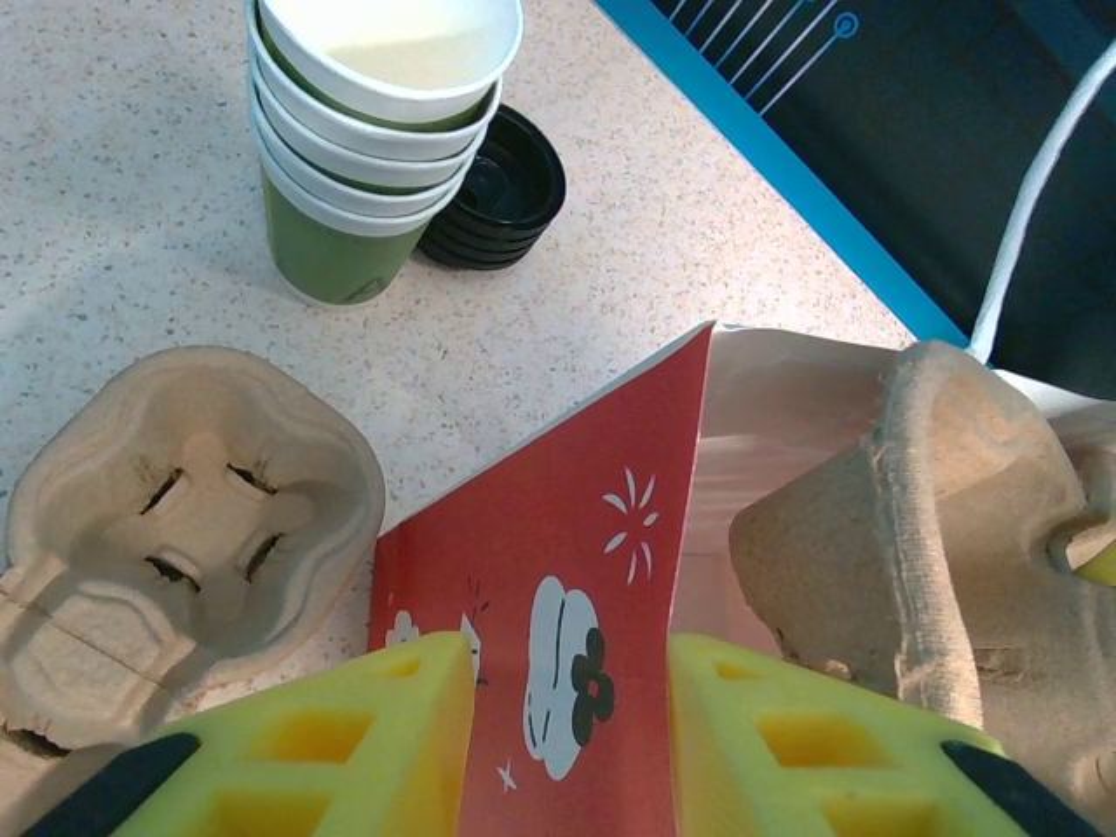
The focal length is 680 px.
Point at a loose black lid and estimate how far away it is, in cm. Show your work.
Pixel: (503, 170)
Edge pixels: (464, 269), (543, 133)
Apparent size = sqrt((543 - 464)**2 + (269 - 133)**2) = 157 px
True size ~ 9.2 cm
Distance = focal length * true size / apparent size = 680 * 9.2 / 157 = 39.8 cm
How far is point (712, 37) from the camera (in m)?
0.561
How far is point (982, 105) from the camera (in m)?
0.480
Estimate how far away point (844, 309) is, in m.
0.535
